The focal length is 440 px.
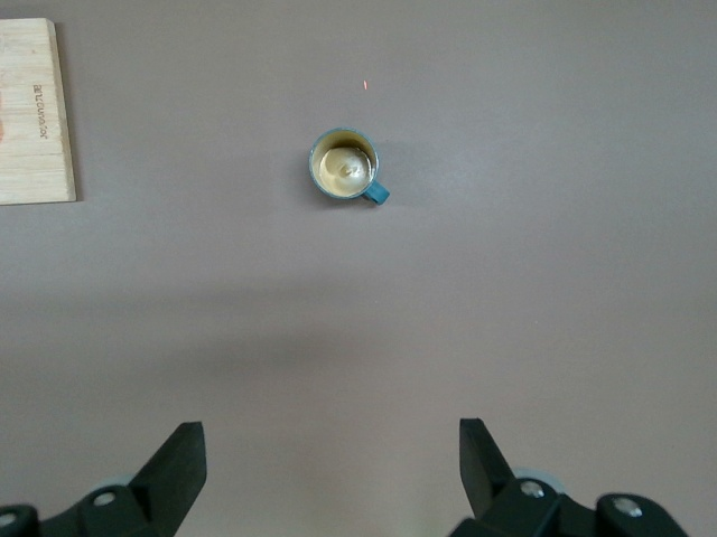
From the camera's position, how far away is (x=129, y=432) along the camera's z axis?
65.5 cm

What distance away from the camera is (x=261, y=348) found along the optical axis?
0.638m

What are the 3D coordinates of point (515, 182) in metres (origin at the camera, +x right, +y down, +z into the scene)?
(0.217, -0.123, 0.606)

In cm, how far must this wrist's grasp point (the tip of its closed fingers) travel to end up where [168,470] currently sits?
6.1

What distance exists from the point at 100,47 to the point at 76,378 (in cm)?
47.9

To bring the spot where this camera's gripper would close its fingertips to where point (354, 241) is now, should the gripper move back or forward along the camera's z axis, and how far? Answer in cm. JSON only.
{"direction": "forward", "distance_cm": 45.5}

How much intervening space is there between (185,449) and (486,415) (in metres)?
0.590

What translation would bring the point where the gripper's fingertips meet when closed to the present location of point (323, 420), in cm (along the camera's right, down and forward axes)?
(-4.6, 16.6, 48.7)

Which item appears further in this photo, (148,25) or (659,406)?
(659,406)

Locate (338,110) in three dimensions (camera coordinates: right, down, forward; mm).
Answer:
(-31, -221, 597)

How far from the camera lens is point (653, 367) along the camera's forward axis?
63.6 centimetres

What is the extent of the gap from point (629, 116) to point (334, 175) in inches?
16.36

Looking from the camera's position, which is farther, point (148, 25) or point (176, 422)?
point (176, 422)

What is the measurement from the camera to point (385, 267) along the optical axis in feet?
2.043

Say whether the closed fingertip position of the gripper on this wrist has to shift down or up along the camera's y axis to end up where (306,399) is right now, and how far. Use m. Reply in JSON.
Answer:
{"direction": "down", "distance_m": 0.134}

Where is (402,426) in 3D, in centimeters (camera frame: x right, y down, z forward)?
(6.2, 23.6, 65.0)

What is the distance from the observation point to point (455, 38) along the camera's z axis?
585 millimetres

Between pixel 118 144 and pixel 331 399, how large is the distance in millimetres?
477

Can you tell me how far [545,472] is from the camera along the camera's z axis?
0.654 metres

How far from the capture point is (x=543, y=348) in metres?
0.634

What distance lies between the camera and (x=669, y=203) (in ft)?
1.992

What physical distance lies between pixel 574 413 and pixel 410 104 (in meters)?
0.512

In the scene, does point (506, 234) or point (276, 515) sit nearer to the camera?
point (506, 234)

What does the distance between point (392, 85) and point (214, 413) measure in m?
0.542

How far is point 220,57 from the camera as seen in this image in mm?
591
